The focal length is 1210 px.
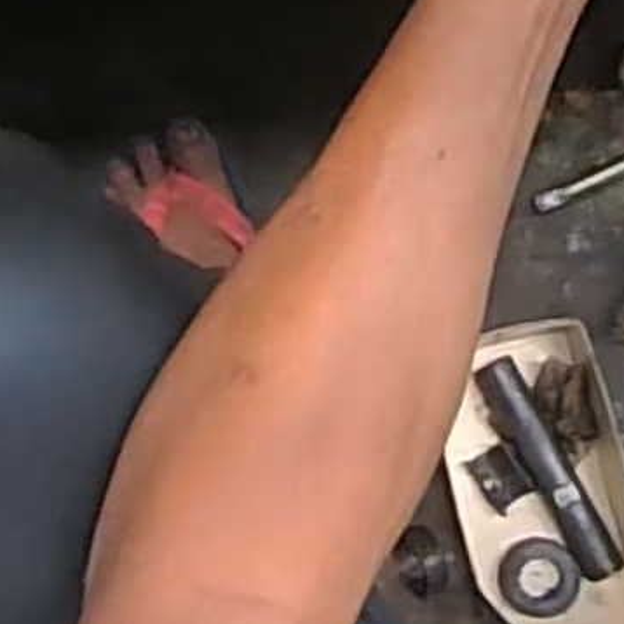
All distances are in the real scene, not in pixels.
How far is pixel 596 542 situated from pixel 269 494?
0.502 meters

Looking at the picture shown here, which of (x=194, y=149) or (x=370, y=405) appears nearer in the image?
(x=370, y=405)

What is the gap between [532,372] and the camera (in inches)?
31.51

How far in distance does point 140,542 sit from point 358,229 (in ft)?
0.360

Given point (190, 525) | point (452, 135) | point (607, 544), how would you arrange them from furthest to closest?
1. point (607, 544)
2. point (452, 135)
3. point (190, 525)

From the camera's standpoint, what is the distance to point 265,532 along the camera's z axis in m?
0.324

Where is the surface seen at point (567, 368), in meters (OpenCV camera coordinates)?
(0.166, 0.038, 0.797)

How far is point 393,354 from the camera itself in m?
0.350

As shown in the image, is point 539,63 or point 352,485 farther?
point 539,63

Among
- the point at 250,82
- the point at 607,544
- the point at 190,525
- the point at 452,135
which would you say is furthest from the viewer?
the point at 250,82

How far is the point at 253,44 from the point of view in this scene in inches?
33.90

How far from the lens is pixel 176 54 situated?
86.2 cm

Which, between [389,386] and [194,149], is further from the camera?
[194,149]

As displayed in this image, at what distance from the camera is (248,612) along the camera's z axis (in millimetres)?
315

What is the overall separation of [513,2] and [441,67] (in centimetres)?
3.1

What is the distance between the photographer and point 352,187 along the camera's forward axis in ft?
1.186

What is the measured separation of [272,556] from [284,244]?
3.66 inches

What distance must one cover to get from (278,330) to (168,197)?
466 mm

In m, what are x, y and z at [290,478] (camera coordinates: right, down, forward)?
(-0.006, 0.046, 0.330)

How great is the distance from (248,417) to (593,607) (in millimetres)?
541

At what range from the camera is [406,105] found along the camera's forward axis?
367 millimetres

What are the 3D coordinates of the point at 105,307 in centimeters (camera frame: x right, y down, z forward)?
(-6.1, -0.1, 35.7)

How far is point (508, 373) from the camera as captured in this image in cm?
79.5
